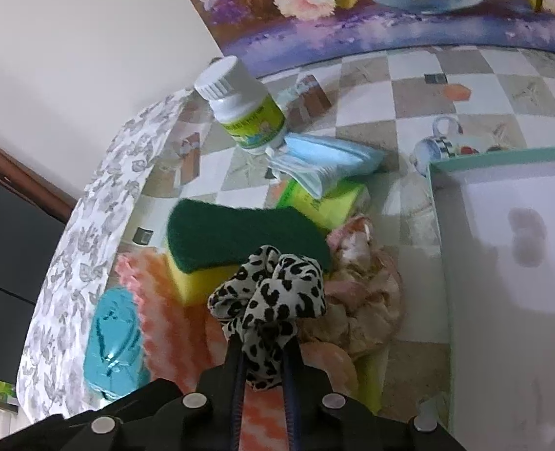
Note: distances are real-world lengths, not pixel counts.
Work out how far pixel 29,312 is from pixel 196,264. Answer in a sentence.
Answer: The segment joining pixel 29,312 and pixel 196,264 has a length of 141.7 centimeters.
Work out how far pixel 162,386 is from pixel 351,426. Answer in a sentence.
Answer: The segment joining pixel 162,386 and pixel 351,426 has a length of 9.3 centimeters.
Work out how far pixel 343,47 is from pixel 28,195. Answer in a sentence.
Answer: The segment joining pixel 343,47 and pixel 28,195 has a length of 146.6 centimeters.
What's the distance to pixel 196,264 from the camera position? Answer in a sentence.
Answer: Along the camera's viewing axis, pixel 196,264 is 14.9 centimeters out.
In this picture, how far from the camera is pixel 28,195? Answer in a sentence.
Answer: The distance from the camera to pixel 28,195 is 106.8 centimeters.
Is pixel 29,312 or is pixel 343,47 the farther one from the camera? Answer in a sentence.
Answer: Of pixel 29,312 and pixel 343,47, the one farther from the camera is pixel 29,312.
